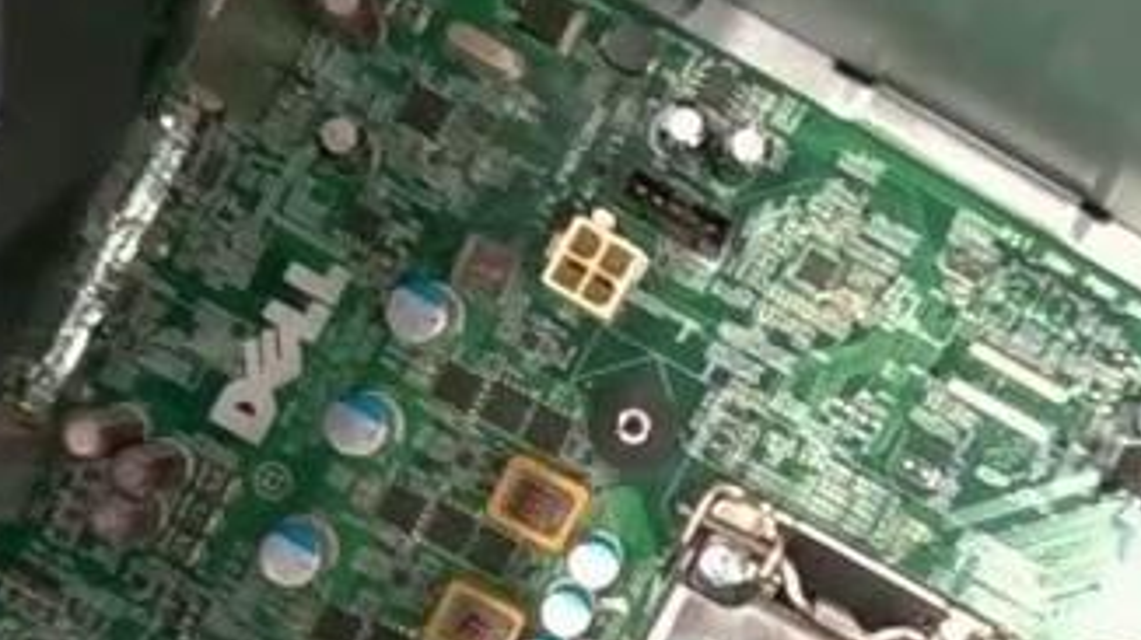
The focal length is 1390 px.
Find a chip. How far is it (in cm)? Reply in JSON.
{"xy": [537, 501], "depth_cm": 18.2}
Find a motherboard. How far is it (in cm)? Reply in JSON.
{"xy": [607, 543], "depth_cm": 18.4}
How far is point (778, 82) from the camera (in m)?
0.187
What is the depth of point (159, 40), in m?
0.128
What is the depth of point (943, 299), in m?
0.189
